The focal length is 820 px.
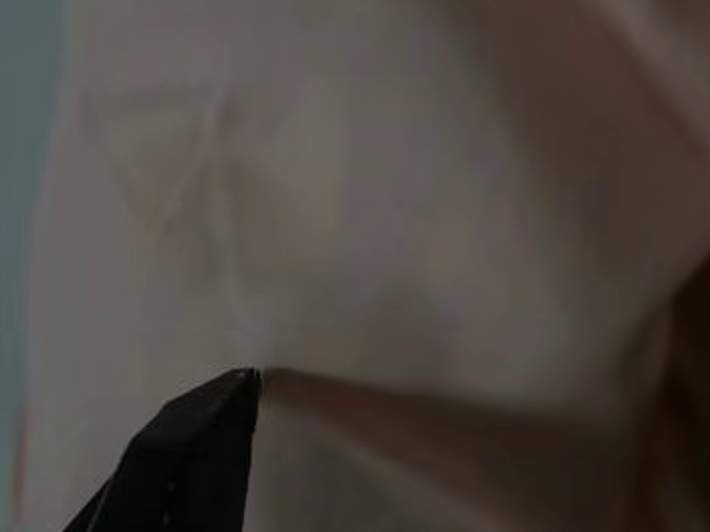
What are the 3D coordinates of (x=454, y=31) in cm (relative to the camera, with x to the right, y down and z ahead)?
(1.1, -2.5, 8.8)

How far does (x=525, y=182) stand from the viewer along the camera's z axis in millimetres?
97

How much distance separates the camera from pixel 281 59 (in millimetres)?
102

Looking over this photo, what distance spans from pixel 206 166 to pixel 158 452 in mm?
47

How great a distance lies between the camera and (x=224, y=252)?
118mm

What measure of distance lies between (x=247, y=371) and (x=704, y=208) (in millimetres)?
59

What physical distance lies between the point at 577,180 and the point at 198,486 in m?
0.054

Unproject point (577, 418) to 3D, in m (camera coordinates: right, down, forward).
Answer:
(0.028, 0.019, 0.098)

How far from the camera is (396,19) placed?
3.55 inches

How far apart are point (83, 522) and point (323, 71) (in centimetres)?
5.4

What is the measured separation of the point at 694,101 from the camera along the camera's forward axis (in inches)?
3.15

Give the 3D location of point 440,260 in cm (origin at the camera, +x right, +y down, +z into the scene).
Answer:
(1.1, -0.1, 10.6)

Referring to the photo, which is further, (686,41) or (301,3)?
(301,3)

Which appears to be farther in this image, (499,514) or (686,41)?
(499,514)

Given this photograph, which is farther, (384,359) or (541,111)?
(384,359)

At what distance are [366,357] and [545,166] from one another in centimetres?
3.8

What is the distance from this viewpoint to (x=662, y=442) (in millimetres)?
94

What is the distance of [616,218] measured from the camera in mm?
94

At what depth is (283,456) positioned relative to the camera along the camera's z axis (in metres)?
0.107

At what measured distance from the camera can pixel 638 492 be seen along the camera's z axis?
9.5 centimetres
